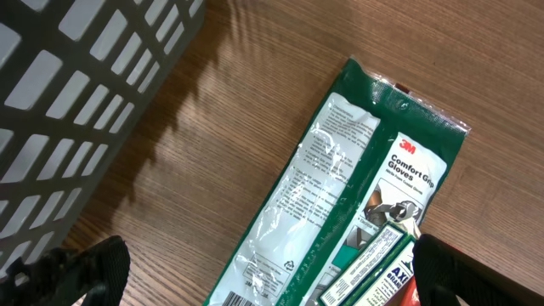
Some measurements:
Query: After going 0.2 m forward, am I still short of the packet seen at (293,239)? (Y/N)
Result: N.
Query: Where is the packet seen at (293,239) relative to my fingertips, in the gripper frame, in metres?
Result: The TCP reaches the packet seen at (293,239) after a tool-frame translation of 0.018 m right, 0.094 m down and 0.106 m forward.
